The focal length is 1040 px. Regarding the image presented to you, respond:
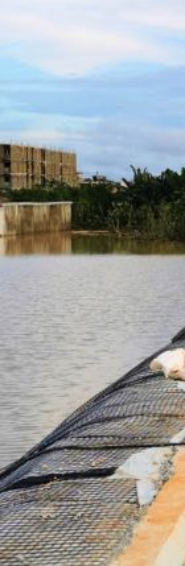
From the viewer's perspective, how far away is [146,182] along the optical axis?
138 feet

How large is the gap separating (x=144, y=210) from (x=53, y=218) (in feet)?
13.5

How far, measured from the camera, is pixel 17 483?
4.23 metres

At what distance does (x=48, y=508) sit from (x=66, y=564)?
2.11ft

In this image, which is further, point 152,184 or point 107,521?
point 152,184

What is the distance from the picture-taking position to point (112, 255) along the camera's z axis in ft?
95.4

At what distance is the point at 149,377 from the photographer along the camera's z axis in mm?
6331

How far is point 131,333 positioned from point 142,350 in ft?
4.27

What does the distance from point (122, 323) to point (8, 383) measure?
414 cm

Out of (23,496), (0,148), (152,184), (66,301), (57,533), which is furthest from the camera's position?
(0,148)

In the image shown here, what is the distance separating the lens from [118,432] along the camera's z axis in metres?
4.87

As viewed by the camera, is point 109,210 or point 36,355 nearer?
point 36,355

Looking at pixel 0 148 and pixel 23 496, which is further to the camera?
pixel 0 148

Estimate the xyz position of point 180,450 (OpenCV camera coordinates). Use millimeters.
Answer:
(379, 723, 4502)

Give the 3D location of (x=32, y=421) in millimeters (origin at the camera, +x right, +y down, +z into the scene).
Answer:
(-416, 959, 7227)

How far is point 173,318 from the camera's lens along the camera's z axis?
1355 cm

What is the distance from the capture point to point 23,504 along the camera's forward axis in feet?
12.5

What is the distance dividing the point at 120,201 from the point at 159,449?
38619mm

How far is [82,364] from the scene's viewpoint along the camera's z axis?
9592 mm

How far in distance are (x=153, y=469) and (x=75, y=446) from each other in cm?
65

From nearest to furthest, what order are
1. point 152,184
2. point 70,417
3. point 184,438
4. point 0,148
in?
point 184,438 → point 70,417 → point 152,184 → point 0,148

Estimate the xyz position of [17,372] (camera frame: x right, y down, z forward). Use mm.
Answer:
(-663, 798, 9276)

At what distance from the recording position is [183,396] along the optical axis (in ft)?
18.5
